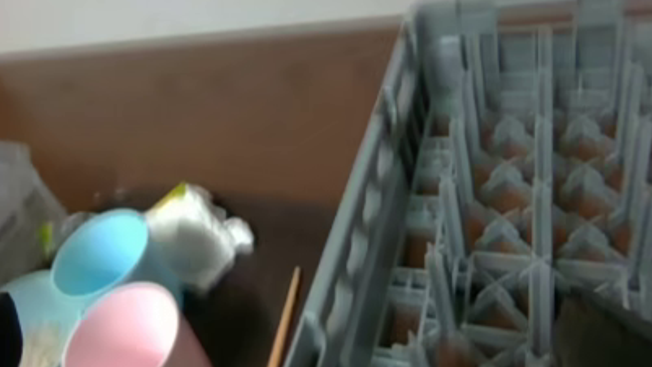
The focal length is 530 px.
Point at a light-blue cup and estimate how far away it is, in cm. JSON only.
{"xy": [106, 257], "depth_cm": 40.4}
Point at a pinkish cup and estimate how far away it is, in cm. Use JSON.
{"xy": [135, 362], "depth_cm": 33.6}
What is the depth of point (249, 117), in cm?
59.8
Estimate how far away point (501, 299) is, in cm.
33.3
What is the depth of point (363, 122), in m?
0.53
